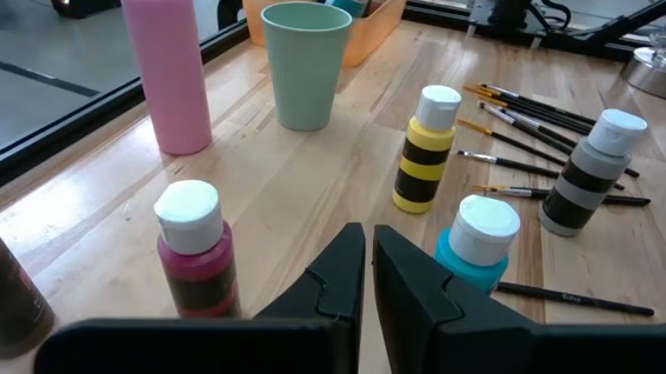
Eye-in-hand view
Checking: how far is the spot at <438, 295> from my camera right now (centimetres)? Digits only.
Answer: 7
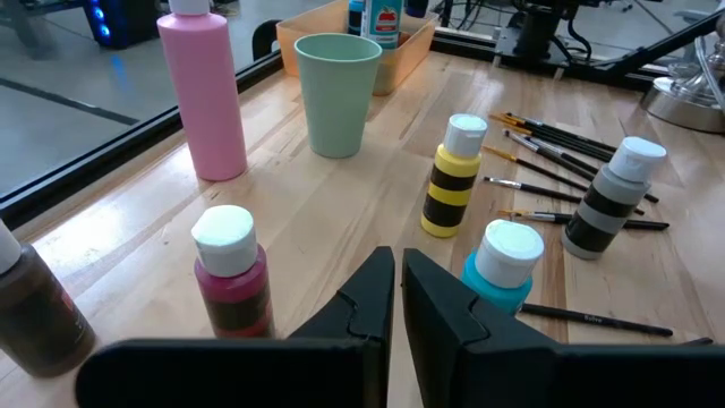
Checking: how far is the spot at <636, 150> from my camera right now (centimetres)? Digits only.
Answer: 25
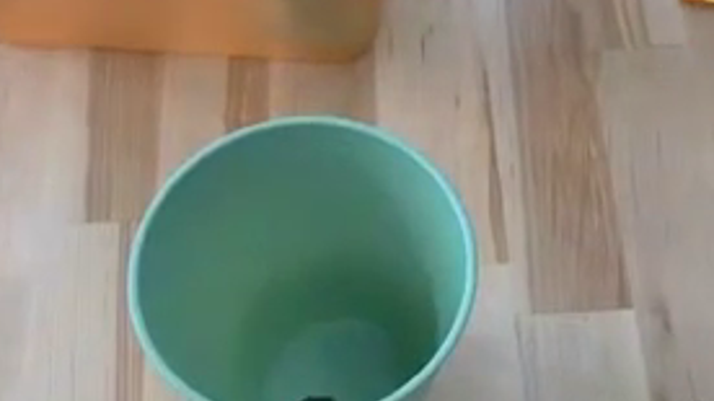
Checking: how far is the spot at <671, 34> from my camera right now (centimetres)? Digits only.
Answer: 36
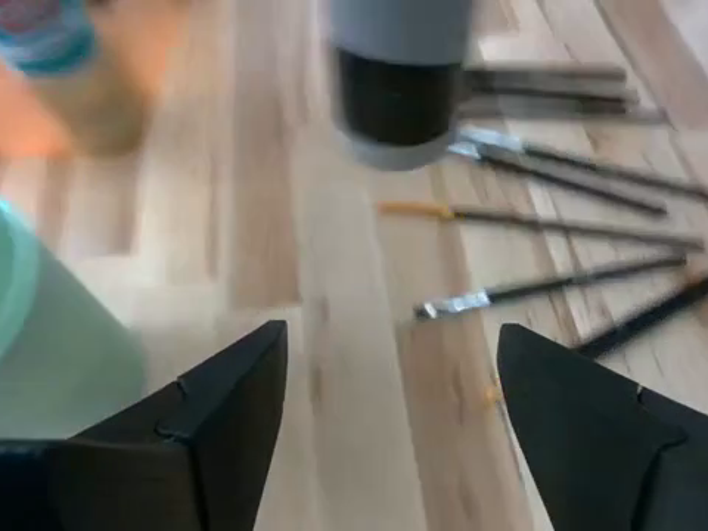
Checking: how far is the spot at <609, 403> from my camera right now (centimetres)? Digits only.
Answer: 7
